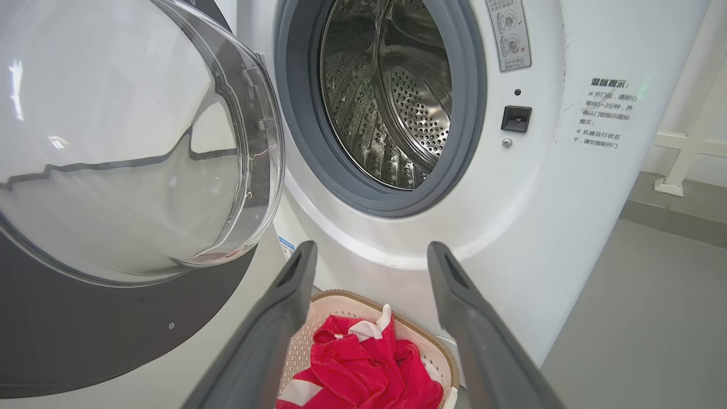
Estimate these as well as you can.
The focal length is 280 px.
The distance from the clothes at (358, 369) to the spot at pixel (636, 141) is 43.1 cm.
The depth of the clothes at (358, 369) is 42.8 cm.
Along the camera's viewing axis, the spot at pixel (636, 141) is 18.8 cm out.
